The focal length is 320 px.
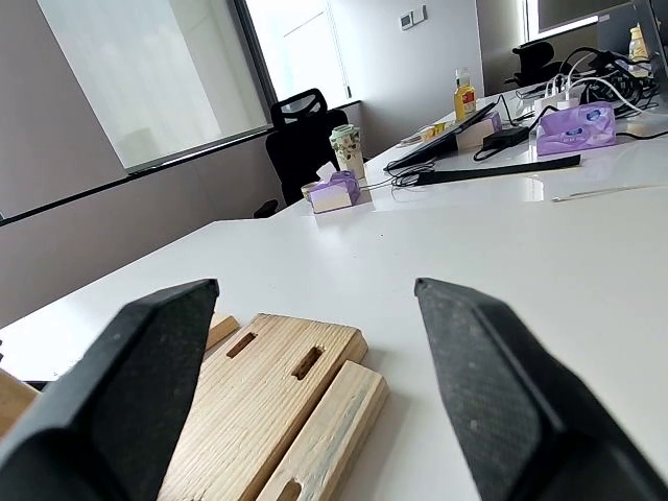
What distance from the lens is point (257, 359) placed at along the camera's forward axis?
0.935 ft

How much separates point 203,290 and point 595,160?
66.1cm

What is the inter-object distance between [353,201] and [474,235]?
1.166 ft

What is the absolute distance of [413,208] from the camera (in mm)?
586

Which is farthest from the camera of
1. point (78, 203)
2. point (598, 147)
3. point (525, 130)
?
point (78, 203)

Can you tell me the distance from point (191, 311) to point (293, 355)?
0.643ft

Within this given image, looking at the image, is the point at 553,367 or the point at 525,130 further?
the point at 525,130

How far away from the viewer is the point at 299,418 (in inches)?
8.41

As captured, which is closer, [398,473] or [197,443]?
[398,473]

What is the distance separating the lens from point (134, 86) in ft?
4.741

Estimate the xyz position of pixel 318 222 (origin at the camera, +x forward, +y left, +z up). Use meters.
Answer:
(0.689, 0.016, 0.101)

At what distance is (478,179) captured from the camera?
2.050 ft

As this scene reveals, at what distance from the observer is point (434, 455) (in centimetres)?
18.4

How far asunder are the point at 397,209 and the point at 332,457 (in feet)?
1.638

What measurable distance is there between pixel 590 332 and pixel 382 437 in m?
0.168

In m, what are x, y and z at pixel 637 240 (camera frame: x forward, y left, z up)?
(0.303, -0.299, 0.027)

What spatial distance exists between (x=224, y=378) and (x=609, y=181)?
545 millimetres

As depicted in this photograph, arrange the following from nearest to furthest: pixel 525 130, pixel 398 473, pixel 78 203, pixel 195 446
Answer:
pixel 398 473 < pixel 195 446 < pixel 525 130 < pixel 78 203

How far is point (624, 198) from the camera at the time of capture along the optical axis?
0.381 meters

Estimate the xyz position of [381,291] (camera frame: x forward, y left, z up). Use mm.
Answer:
(364, -64, -26)

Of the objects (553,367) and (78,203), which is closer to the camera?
(553,367)

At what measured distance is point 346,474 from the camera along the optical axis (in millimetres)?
189

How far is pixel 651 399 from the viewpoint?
0.571 feet
